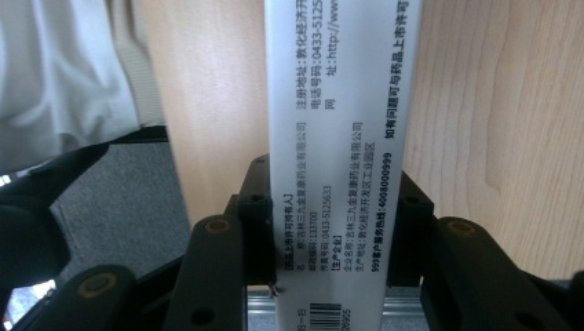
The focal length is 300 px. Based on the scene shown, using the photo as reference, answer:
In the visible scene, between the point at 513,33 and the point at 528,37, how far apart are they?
11 mm

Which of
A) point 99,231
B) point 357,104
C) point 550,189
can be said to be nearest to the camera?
point 357,104

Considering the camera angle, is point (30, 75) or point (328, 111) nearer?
point (328, 111)

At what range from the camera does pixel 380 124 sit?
0.064 metres

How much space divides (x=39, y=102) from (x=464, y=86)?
0.347 meters

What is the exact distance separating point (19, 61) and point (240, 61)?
17.5 centimetres

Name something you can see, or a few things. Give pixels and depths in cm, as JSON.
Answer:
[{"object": "printed white carton", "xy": [331, 104], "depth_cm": 6.3}, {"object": "light garment", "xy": [62, 68], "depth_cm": 23.9}]

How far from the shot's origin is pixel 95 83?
25.8 centimetres

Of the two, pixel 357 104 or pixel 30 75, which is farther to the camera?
pixel 30 75

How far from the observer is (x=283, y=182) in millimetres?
71

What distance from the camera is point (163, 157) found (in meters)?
0.900

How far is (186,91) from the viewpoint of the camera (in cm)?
21.9

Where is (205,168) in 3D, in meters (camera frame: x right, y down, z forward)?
(-0.069, 0.003, 0.242)

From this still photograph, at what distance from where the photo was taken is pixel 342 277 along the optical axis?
8.0cm

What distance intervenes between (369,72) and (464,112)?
191 mm

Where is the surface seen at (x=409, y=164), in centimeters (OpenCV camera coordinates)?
(9.2, 0.0, 23.3)

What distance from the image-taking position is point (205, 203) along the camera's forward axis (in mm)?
254

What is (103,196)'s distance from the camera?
966mm
